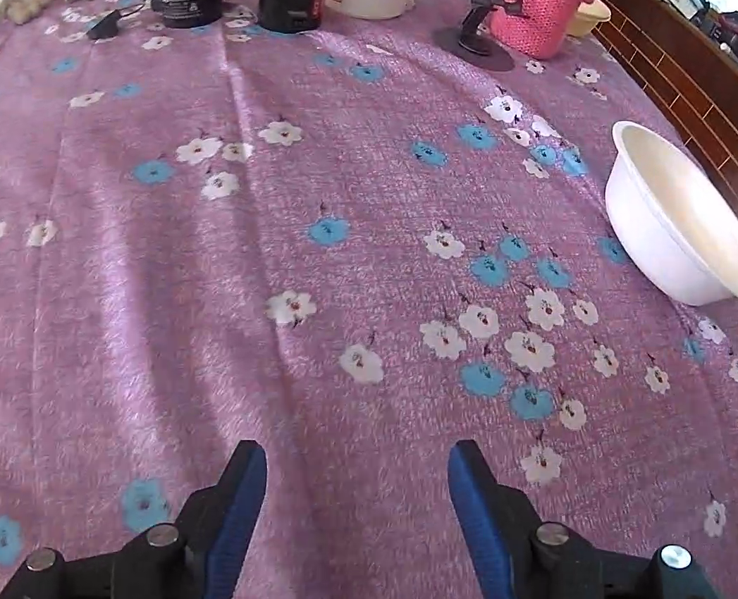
Query: Camera-to-point (655, 340) range? Tell me briefly.
Result: 0.225 m or so.
Query: In terms of distance from the camera, by what margin does the small black stand seen at (490, 3) exceed the purple flowered cloth seen at (218, 285)? Tell me briefly.
Result: It's 0.126 m farther away.
Query: From where the camera sits, does point (657, 536) lie nearer than point (685, 373)? (yes/no)
Result: yes
Query: Give the depth of point (309, 477) relative to the camera. Tell me briefly.
Result: It's about 0.153 m away.
Query: Estimate the real-world distance between the purple flowered cloth seen at (218, 285) and point (380, 442). Tell me briefly.
Result: Straight line: 0.098 m.
Query: Camera distance of point (423, 348)? Tell me briefly.
Result: 0.191 m or so.
